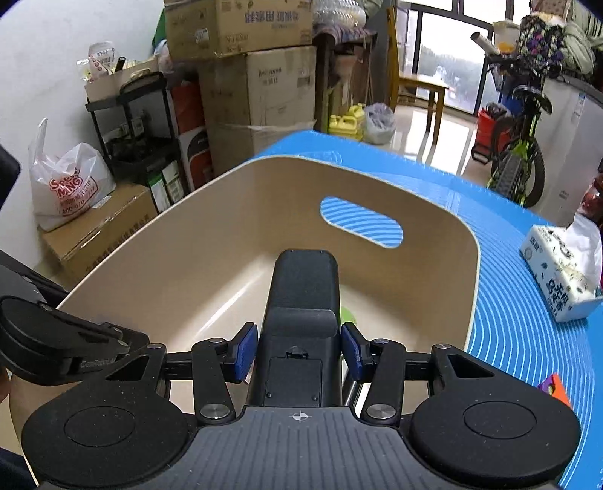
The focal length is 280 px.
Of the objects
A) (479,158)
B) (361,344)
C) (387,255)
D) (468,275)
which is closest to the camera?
(361,344)

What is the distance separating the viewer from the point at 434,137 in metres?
1.649

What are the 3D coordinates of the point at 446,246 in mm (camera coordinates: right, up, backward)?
(112, 15, -198)

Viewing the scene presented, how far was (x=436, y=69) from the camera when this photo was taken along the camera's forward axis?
2.135 metres

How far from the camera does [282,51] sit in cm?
75.0

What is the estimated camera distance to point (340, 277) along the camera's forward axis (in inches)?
11.34

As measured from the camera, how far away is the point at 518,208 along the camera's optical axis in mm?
404

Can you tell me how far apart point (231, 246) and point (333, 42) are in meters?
1.063

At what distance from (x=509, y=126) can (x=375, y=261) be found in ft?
4.971

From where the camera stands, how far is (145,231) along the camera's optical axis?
17.6 centimetres

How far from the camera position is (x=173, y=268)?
0.211m

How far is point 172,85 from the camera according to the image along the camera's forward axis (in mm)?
788

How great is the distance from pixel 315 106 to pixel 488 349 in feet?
3.941

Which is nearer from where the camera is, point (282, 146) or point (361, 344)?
point (361, 344)

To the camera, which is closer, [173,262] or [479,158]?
[173,262]

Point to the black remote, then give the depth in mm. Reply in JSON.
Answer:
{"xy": [301, 313], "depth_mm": 133}

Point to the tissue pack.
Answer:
[557, 274]

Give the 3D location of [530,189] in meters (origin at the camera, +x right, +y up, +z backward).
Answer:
(1.132, 0.378, -1.006)

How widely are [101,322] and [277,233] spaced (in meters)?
0.191
